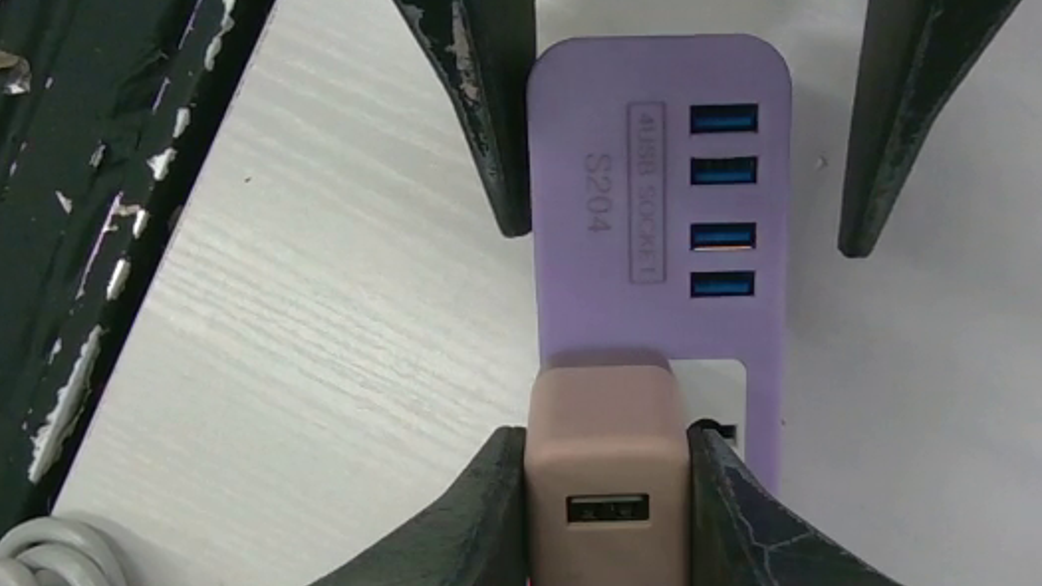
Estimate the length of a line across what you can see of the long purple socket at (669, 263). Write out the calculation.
Real size ≈ 4.7 cm
Edge pixels: (536, 263), (784, 263)
Apparent size = 784 - 536 = 248 px
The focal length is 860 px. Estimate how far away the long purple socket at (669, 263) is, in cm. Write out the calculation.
Depth = focal length * real size / apparent size = 860 * 4.7 / 248 = 16.3 cm
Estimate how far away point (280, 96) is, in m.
0.230
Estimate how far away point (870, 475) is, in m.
0.235
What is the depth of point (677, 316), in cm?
16.6
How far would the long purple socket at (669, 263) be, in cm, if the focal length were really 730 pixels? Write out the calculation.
Depth = focal length * real size / apparent size = 730 * 4.7 / 248 = 13.8 cm
